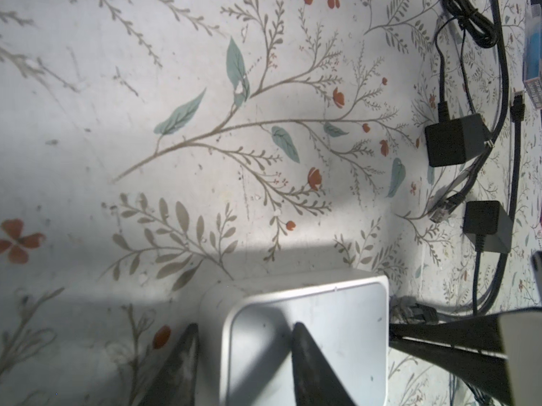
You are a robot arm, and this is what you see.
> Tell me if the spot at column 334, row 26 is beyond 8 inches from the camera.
No
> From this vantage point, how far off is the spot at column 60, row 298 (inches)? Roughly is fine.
It's about 3 inches away.
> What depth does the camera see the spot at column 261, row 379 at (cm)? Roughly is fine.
Close to 9 centimetres.
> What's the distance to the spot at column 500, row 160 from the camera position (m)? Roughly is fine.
That's 0.36 metres.
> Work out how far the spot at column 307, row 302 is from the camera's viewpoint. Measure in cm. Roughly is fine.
10 centimetres or so.
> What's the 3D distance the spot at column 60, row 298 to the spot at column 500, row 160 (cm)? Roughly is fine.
~48 centimetres
